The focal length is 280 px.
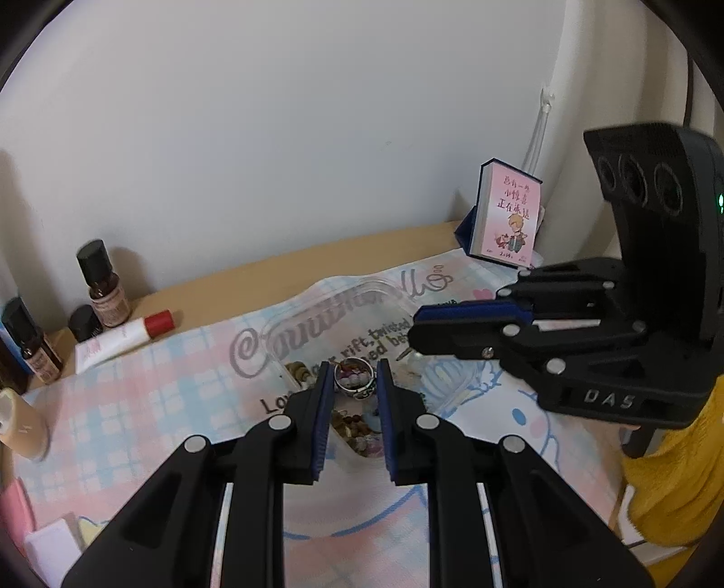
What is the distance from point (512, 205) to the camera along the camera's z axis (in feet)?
1.18

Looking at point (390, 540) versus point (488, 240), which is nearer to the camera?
point (390, 540)

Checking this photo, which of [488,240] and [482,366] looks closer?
[482,366]

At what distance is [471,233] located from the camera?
401mm

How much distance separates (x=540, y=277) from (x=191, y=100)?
0.30m

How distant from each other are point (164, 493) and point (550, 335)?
0.450ft

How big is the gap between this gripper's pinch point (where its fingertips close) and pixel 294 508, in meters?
0.10

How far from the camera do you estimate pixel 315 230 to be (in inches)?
13.68

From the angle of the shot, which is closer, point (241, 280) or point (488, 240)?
point (241, 280)

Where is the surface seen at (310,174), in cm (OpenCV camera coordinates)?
(-5.5, -14.9, 29.2)

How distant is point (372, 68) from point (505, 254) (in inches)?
12.61

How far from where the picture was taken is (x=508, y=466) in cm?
5.7

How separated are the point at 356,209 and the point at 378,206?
0.04 m

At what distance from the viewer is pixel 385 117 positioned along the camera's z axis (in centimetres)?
29.5

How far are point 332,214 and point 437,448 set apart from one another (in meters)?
0.33

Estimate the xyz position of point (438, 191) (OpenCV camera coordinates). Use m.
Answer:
(0.142, -0.200, 0.450)

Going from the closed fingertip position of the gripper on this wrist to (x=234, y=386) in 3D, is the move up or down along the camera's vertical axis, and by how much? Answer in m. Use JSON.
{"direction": "down", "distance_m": 0.026}

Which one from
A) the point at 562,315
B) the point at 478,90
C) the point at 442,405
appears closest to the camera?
the point at 562,315

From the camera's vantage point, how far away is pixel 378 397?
101 millimetres

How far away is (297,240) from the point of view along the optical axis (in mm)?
339

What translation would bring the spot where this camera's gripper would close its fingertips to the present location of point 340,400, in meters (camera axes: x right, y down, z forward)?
(-0.012, 0.030, 0.048)

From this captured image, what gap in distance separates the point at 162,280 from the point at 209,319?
0.09 metres

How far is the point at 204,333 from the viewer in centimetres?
21.3

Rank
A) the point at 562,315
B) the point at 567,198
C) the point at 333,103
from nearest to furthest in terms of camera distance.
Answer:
the point at 562,315, the point at 333,103, the point at 567,198

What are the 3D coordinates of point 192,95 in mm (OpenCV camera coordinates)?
(-144, -182, 158)

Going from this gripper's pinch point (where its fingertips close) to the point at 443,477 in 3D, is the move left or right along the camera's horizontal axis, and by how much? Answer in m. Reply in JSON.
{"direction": "right", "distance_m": 0.021}

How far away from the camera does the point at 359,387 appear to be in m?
0.18
